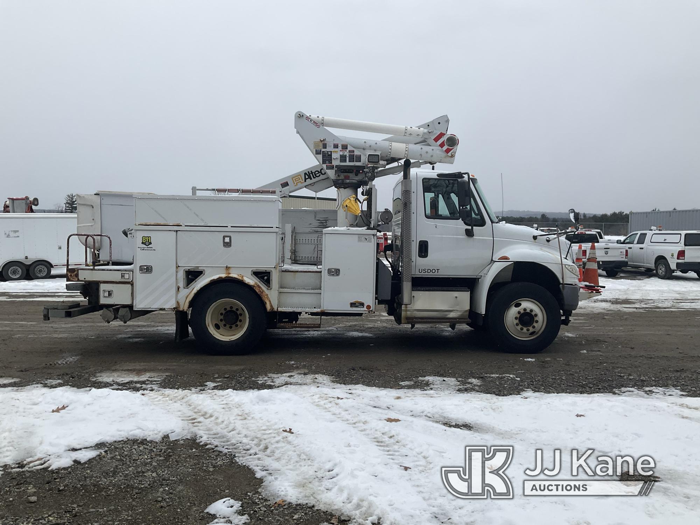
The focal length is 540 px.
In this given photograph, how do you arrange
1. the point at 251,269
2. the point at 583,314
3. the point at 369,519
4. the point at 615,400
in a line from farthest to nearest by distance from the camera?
the point at 583,314, the point at 251,269, the point at 615,400, the point at 369,519

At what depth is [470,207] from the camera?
26.6 ft

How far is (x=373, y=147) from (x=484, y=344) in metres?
3.77

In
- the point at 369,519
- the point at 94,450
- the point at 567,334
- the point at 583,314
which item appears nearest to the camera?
the point at 369,519

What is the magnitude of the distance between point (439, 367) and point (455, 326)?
11.1 feet

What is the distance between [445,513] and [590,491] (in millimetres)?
1095

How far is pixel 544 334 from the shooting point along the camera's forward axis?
8094 millimetres

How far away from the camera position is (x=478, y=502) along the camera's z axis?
3600 mm

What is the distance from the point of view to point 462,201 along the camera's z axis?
7906 millimetres

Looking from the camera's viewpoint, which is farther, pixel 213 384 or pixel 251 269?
pixel 251 269

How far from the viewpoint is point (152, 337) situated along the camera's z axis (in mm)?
9664

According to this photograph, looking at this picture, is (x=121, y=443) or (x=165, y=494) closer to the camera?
(x=165, y=494)

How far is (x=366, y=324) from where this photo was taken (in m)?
11.3

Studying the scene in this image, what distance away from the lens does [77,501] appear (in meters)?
3.71

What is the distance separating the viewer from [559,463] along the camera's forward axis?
4164mm

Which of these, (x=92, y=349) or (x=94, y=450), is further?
(x=92, y=349)

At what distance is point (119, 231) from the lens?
8.61 meters

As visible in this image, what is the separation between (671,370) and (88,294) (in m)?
8.33

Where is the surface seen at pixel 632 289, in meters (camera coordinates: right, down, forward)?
(9.70, 0.93, 18.39)

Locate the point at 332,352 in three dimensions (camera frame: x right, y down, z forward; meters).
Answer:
(-0.28, 1.41, 8.38)

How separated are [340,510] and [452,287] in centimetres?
508

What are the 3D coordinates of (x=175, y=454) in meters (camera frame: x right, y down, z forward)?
(-1.46, 1.61, 4.48)

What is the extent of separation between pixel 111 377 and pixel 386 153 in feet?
17.6
